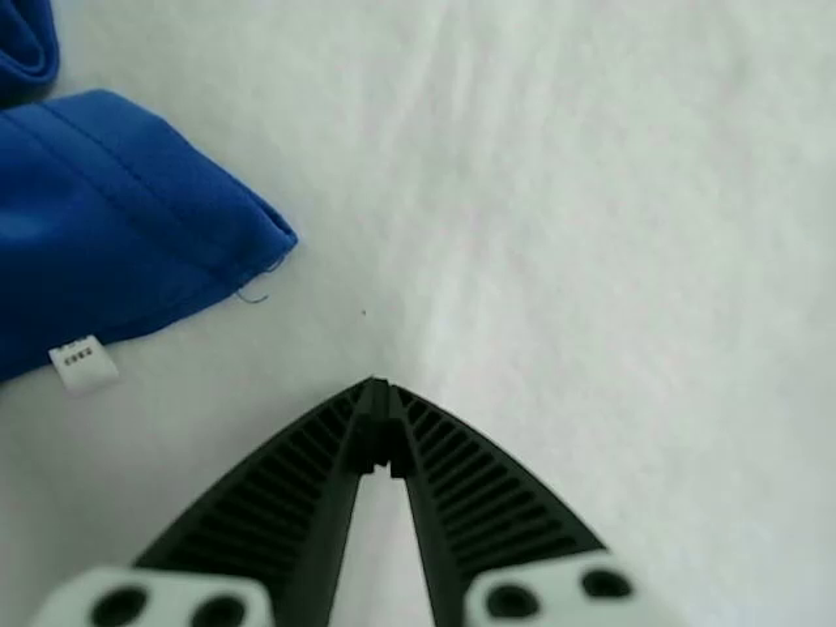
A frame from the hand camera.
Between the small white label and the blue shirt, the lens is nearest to the blue shirt.
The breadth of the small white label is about 1.4 centimeters.
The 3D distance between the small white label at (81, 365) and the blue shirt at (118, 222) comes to 5.0 centimeters.
